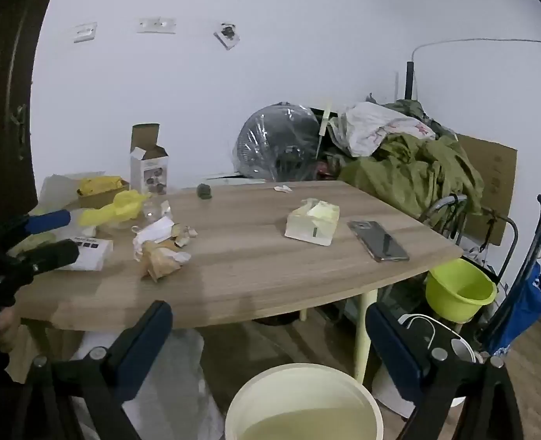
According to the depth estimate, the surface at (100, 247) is 33.7 cm from the camera.
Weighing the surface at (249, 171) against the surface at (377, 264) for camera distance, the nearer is the surface at (377, 264).
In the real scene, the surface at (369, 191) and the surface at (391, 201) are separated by 10.2 cm, point to point.
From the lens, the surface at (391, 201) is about 72.1 cm away.
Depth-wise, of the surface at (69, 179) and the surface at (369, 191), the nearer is the surface at (69, 179).
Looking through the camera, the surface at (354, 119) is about 95.1 cm away.
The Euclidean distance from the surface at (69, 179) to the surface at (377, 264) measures 76.5 cm.
